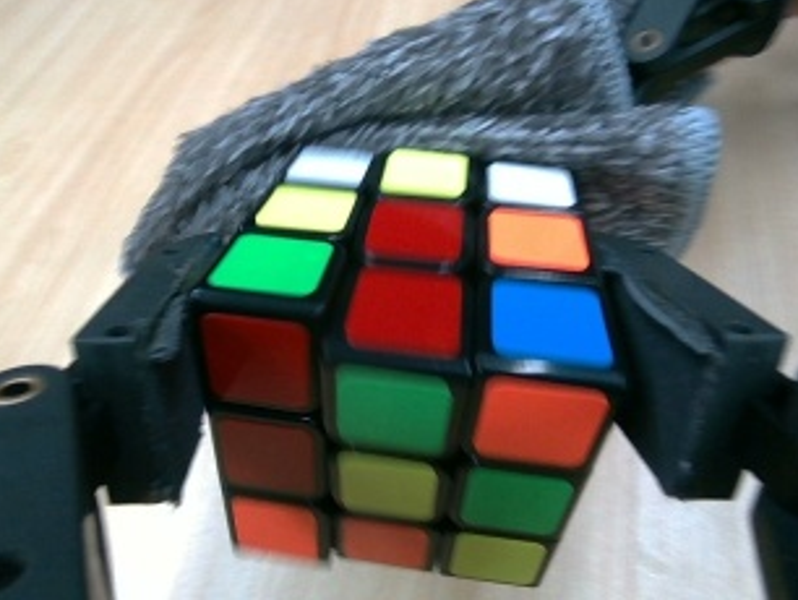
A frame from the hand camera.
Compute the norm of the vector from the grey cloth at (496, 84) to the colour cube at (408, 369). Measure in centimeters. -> Roughly 7.5 centimeters in a straight line.
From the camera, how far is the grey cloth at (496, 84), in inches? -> The depth is 4.7 inches.
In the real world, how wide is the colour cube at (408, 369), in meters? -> About 0.057 meters across.
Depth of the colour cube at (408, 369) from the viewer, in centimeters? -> That's 7.3 centimeters.
